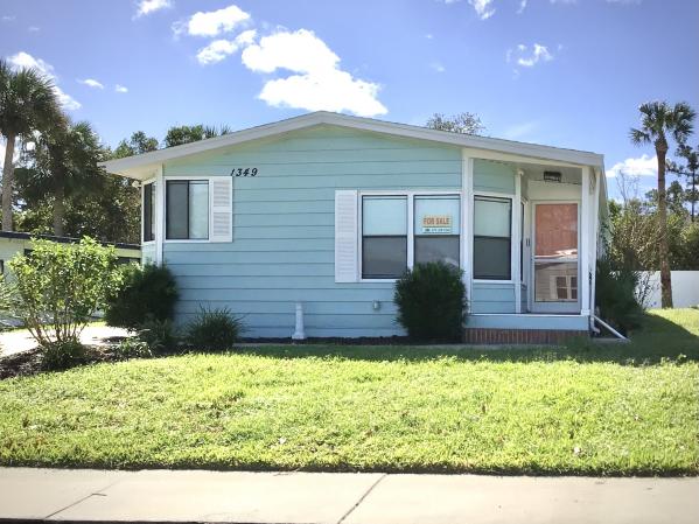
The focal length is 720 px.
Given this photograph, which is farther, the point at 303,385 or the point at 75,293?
the point at 75,293

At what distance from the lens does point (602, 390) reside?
7.40m

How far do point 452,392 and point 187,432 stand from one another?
269 centimetres

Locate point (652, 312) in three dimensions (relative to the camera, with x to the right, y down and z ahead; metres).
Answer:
(8.15, 1.35, 19.24)

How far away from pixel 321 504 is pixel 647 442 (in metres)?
2.77

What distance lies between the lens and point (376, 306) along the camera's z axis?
12.6 m

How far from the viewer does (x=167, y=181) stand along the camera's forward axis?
1334 cm

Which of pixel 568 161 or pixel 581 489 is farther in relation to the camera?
pixel 568 161

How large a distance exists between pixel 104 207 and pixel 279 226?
2658 cm

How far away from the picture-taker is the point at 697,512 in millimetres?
4678

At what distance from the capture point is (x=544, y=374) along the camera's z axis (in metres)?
8.31

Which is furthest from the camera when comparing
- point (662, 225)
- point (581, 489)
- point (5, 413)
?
point (662, 225)

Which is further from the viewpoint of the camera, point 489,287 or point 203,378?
point 489,287

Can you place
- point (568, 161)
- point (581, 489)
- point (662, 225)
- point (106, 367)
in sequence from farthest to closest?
point (662, 225), point (568, 161), point (106, 367), point (581, 489)

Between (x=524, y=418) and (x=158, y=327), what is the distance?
6626mm

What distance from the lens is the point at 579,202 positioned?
1450cm

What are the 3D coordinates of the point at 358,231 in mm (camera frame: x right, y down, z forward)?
(166, -539, 12727)

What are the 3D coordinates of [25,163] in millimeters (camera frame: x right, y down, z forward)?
(-13143, -3971, 29005)

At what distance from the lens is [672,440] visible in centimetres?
591

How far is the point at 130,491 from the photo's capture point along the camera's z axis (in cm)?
552

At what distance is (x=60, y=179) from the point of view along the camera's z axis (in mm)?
28772

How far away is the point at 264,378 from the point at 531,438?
344cm

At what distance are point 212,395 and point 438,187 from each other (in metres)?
6.35
